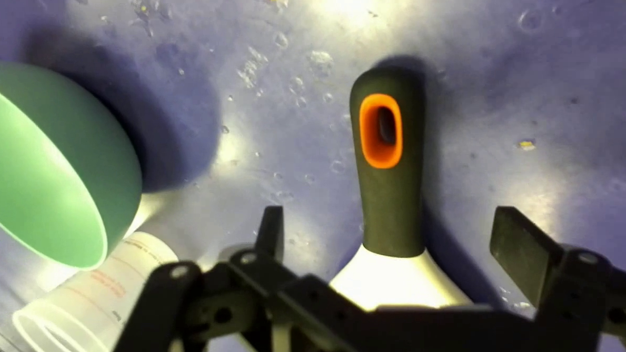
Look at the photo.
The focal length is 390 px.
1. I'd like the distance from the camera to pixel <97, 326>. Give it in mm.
294 mm
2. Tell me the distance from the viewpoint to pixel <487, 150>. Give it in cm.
19.4 cm
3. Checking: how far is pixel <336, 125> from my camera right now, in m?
0.219 m
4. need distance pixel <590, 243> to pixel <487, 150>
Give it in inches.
2.9 in
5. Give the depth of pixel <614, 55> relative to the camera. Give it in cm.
15.5 cm
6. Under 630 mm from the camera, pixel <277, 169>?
yep
